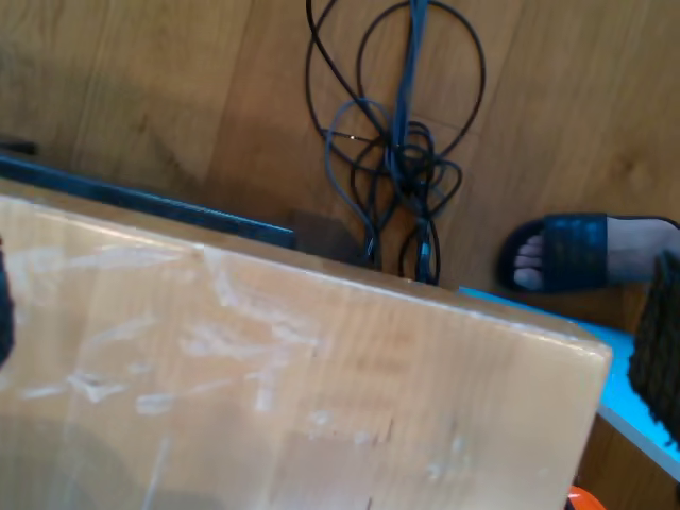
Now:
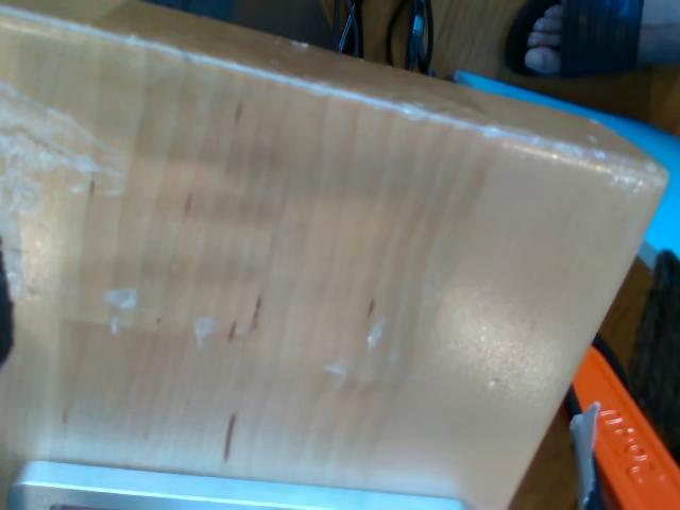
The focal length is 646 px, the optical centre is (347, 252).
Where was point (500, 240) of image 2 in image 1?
[525, 387]
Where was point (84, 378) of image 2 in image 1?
[289, 469]
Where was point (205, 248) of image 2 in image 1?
[366, 388]
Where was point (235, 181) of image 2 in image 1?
[385, 351]
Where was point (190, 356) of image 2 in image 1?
[350, 456]
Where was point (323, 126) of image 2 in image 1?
[431, 323]
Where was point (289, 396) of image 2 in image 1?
[405, 486]
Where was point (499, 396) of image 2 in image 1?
[531, 490]
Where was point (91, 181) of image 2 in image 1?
[314, 351]
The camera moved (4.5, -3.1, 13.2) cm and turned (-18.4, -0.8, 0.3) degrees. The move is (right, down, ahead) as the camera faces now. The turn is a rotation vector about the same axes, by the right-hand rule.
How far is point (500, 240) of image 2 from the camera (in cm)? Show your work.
In image 1: (525, 387)
Lens distortion: small
With the camera's turn undone = (525, 387) rotated by (18.4, 0.8, -0.3) degrees = (532, 176)
Disparity in y = 176 - 240 = -64 px
Pixels from centre = 176 - 252 = -76 px
Depth = (focal length * move down - pixels from centre * move ahead) / disparity = (646 * (-3.1) - (-76) * 13.2) / (-64) = (-2002.6 - (-1003.2)) / (-64) = -999.4 / (-64) = 15.6 cm
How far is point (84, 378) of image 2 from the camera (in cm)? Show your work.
In image 1: (289, 469)
Lens distortion: small
With the camera's turn undone = (289, 469) rotated by (18.4, 0.8, -0.3) degrees = (301, 254)
Disparity in x = 301 - 84 = 217 px
Pixels from centre = 301 - 347 = -46 px
Depth = (focal length * move right - pixels from centre * move ahead) / disparity = (646 * 4.5 - (-46) * 13.2) / 217 = (2907 - (-607.2)) / 217 = 3514.2 / 217 = 16.2 cm
